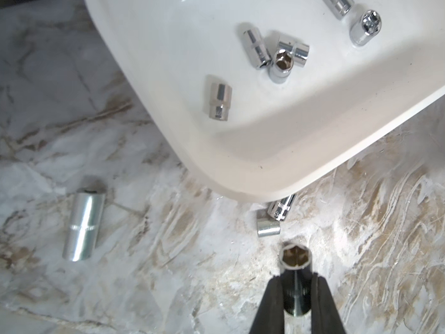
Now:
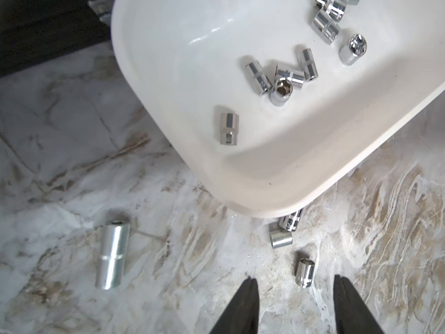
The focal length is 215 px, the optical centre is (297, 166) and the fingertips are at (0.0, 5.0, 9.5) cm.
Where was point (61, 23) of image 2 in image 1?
out of view
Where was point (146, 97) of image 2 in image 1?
[122, 56]
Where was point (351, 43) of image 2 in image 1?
[364, 21]
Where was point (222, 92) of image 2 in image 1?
[215, 61]
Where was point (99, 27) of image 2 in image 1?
out of view
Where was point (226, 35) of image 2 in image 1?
out of view
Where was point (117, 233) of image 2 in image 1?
[89, 203]
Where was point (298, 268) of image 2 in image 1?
[284, 260]
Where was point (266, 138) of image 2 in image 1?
[261, 117]
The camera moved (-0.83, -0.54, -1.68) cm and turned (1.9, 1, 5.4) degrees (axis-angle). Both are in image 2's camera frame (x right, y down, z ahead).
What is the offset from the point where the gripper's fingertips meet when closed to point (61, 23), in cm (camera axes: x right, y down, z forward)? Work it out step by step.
Match in image 1: out of view, so can't triangulate
Depth by eye ≈ 13.3 cm
Right of the camera ≈ -14.6 cm
Down from the camera ≈ -8.4 cm
From the fingertips = (right, down, depth) − fingertips = (-14.6, -8.4, 13.3) − (0.0, 5.0, 9.5) = (-14.6, -13.4, 3.8) cm
Between the fingers? no
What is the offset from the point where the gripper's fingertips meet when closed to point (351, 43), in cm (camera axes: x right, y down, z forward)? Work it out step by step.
Match in image 1: (364, 21)
Lens distortion: small
With the camera's turn undone = (364, 21) rotated by (-1.9, -1, -5.4) degrees = (345, 26)
Shift in y = 26 − 43 = -17 px
Pixels from centre = 26 − 166 = -140 px
Depth = (focal length × move down − pixels from centre × move ahead) / shift = (215 × (-0.54) − (-140) × (-1.68)) / (-17) = (-116.1 − 235.2) / (-17) = -351.3 / (-17) = 20.7 cm
Right of the camera ≈ 5.2 cm
Down from the camera ≈ -11.2 cm
From the fingertips = (right, down, depth) − fingertips = (5.2, -11.2, 20.7) − (0.0, 5.0, 9.5) = (5.2, -16.2, 11.2) cm
Between the fingers? no
